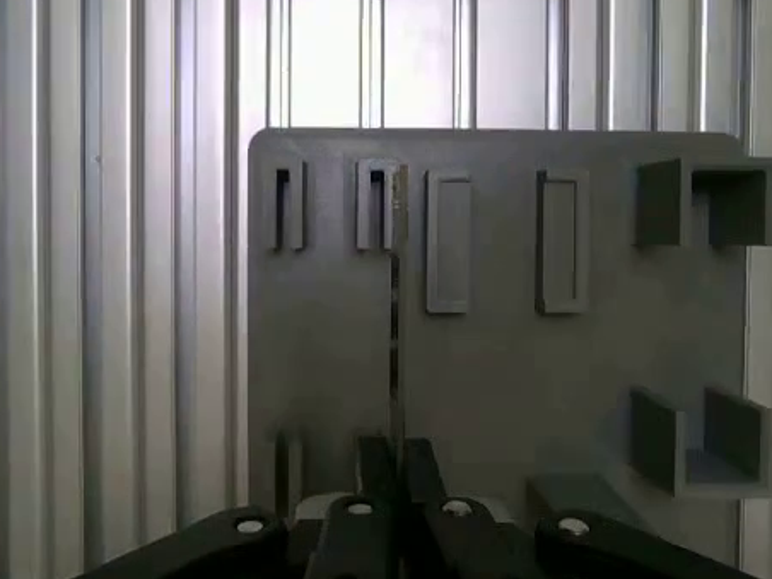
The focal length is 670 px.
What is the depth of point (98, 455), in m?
0.286
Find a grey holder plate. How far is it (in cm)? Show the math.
Pixel: (569, 286)
Endpoints: (250, 338), (741, 347)
Size in the image = sqrt((741 - 250)**2 + (347 - 338)**2) = 491 px
Actual size ~ 20.8 cm
Distance from the camera = focal length * actual size / size in the image = 670 * 20.8 / 491 = 28.4 cm
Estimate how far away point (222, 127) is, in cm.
28.5
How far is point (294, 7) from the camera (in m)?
0.284
